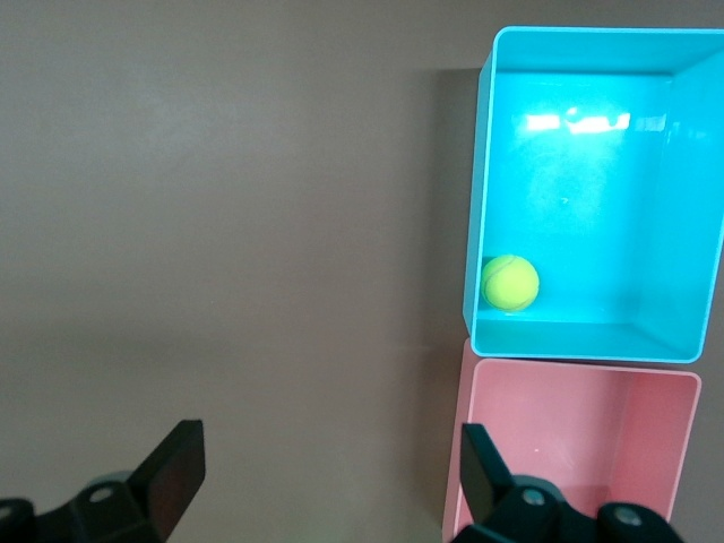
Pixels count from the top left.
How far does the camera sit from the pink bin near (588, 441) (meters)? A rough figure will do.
Around 0.58 m
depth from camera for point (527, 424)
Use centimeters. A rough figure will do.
Around 58 cm
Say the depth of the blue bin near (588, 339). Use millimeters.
Around 494 mm
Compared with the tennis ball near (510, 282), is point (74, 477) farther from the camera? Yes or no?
Yes
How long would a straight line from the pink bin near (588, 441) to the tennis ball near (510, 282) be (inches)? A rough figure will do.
Around 11 in
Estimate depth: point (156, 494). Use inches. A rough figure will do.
Around 5 in
